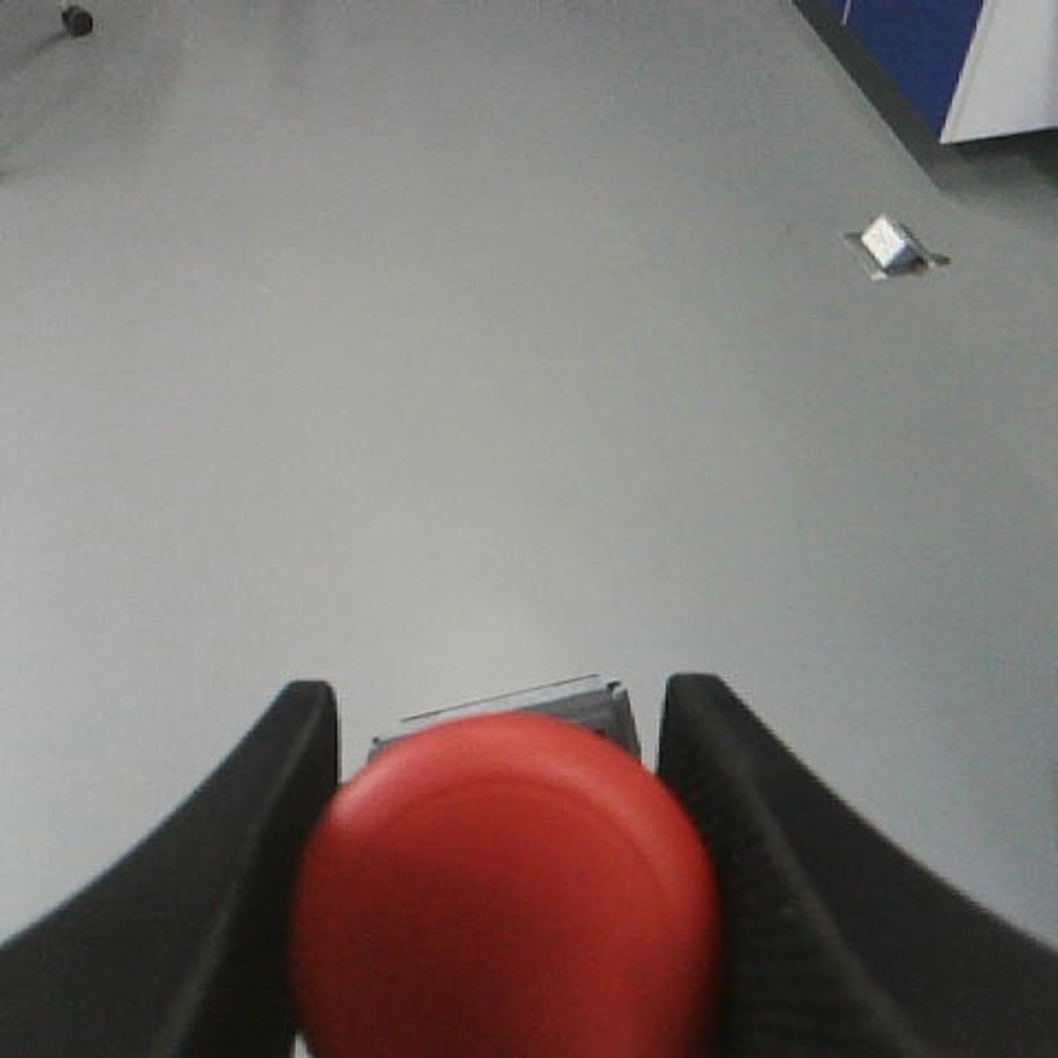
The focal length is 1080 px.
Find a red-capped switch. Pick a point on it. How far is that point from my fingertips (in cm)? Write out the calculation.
Where the fingertips would meet: pixel (506, 752), depth ≈ 12.0 cm
Red-capped switch: pixel (510, 893), depth ≈ 9.7 cm
Ahead = object depth − fingertip depth = 9.7 − 12.0 = -2.3 cm
Right of the fingertips ≈ 0.0 cm
Down from the fingertips ≈ 0.7 cm
Straight-line distance = √(ahead² + right² + down²) = √((-2.3)² + 0.0² + 0.7²) = 2.4 cm
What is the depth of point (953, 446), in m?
1.47
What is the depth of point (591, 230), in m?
1.77
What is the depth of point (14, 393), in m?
1.54
